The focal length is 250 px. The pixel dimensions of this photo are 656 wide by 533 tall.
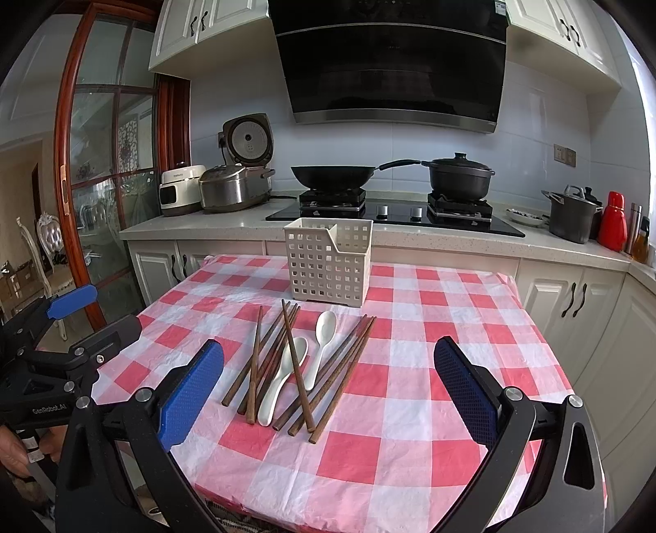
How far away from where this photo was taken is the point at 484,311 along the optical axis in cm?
42.4

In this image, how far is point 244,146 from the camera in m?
1.085

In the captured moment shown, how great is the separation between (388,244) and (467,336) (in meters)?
0.316

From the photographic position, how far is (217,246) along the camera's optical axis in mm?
757

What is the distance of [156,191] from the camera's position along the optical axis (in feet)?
4.275

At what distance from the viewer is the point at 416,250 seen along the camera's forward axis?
61.7cm

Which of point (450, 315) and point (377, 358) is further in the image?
point (450, 315)

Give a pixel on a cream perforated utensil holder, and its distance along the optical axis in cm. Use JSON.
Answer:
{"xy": [328, 263], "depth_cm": 44.2}

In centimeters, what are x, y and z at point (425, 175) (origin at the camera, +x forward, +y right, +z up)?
(105.9, 44.4, 44.5)

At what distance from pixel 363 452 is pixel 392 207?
0.818 meters

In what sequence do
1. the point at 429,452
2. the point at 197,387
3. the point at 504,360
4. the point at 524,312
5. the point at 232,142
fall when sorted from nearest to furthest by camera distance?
the point at 197,387 < the point at 429,452 < the point at 504,360 < the point at 524,312 < the point at 232,142

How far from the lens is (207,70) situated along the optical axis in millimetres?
988

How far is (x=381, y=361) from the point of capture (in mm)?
332

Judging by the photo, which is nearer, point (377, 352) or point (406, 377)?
point (406, 377)

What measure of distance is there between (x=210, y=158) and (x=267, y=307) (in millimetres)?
1205

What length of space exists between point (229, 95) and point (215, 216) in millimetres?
772

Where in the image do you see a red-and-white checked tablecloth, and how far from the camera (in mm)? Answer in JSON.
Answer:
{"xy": [410, 410], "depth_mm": 253}

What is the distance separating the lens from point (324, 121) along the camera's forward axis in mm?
979

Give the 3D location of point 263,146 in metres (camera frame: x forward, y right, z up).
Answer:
(1.066, -0.313, 0.590)
